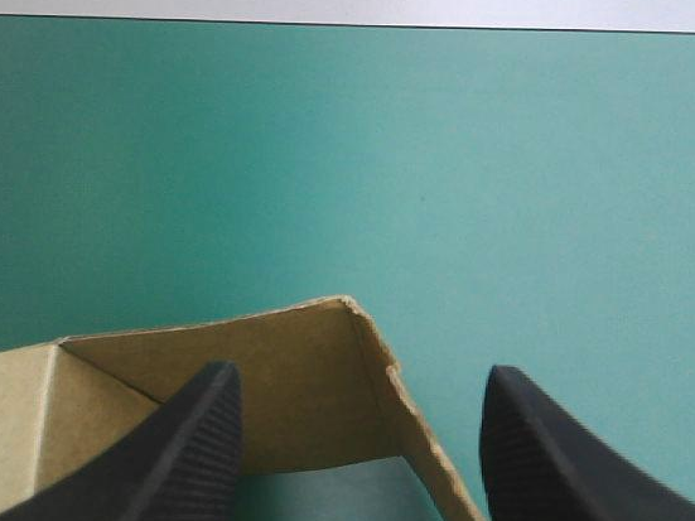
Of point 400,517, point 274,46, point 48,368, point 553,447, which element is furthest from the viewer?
point 274,46

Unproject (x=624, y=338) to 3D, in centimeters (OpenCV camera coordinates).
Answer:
(16.4, 4.6, 37.1)

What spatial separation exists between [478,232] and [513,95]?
0.359 ft

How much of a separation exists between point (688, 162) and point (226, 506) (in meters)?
0.39

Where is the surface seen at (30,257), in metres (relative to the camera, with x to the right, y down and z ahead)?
(-0.215, -0.002, 0.430)

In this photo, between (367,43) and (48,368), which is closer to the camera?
(48,368)

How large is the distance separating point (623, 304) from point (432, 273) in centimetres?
11.6

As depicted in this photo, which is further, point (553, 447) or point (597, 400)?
point (597, 400)

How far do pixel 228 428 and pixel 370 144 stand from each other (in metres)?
0.35

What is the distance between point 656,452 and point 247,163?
31.3cm

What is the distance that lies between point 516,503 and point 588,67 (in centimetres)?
40.7

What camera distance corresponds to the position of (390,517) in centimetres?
35.0

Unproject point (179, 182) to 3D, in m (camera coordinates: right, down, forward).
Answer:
(-0.119, -0.056, 0.443)

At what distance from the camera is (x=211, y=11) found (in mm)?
502

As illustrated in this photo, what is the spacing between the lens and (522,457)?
0.10 metres

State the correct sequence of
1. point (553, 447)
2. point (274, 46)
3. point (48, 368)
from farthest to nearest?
point (274, 46), point (48, 368), point (553, 447)

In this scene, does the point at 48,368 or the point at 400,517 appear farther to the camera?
the point at 400,517

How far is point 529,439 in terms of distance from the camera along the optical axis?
3.73 inches

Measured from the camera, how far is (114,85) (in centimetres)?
48.2

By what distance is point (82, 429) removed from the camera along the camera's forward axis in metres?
0.22

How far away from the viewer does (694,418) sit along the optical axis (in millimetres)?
352

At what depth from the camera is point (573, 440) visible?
9.1 centimetres

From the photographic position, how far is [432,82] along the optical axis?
1.478 feet
